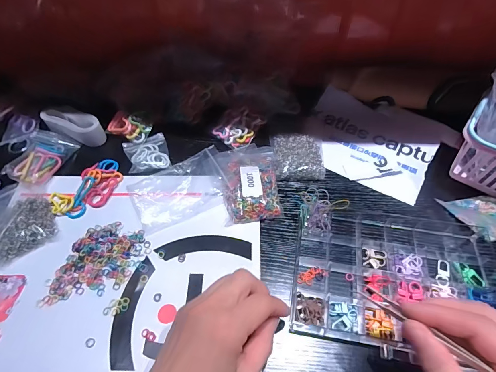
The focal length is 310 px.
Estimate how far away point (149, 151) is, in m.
0.428
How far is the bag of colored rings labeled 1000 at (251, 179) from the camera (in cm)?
39.9
